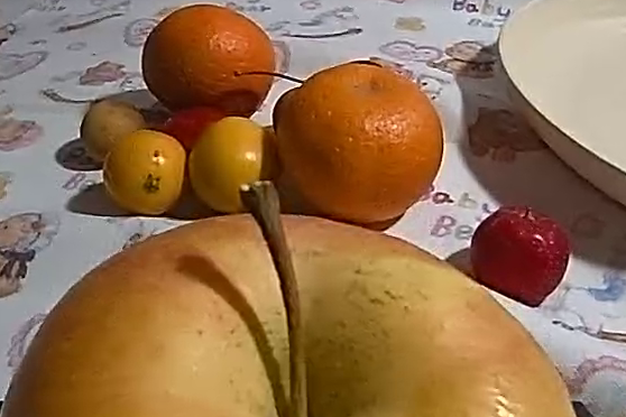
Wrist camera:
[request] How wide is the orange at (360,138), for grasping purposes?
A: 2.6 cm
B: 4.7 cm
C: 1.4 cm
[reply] B
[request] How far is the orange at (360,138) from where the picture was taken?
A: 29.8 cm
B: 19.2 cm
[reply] B
